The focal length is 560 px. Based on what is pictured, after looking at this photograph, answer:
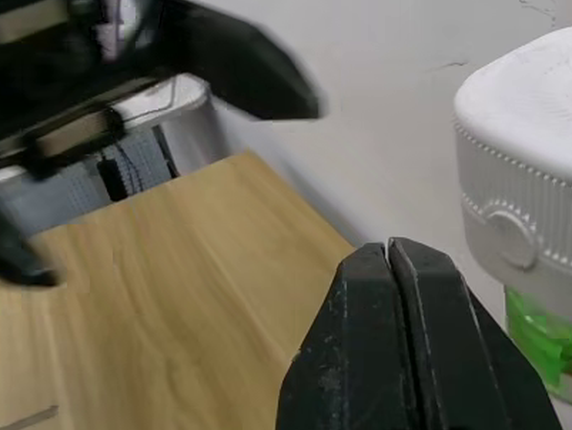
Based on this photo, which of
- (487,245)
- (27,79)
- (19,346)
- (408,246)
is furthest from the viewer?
(19,346)

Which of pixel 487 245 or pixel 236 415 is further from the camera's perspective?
pixel 236 415

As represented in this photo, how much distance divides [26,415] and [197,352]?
0.128 meters

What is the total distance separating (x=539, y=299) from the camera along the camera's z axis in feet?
0.421

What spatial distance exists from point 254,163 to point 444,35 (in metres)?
0.403

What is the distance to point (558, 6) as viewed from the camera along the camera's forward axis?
201 mm

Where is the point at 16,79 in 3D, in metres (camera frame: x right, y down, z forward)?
(-0.080, -0.040, 0.172)

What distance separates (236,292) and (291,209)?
0.405 ft

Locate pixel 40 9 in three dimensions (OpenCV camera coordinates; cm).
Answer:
(-7.1, -6.0, 16.8)

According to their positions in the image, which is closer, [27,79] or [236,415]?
[27,79]

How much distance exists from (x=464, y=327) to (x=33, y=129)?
0.153 meters

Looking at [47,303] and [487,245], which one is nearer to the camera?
[487,245]

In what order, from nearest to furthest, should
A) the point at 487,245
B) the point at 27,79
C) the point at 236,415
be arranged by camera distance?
1. the point at 487,245
2. the point at 27,79
3. the point at 236,415

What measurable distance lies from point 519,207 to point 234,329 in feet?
1.142

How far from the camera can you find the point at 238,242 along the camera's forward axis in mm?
534

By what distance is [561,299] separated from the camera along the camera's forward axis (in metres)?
0.122

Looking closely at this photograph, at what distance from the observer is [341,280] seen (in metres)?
0.078

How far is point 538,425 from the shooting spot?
0.195ft

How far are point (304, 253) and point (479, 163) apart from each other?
38.2 centimetres

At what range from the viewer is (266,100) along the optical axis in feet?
0.594

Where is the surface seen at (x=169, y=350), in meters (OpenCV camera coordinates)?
(-0.088, 0.104, 0.439)

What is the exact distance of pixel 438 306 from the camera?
7.3cm

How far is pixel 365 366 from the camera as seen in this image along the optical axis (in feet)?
0.211
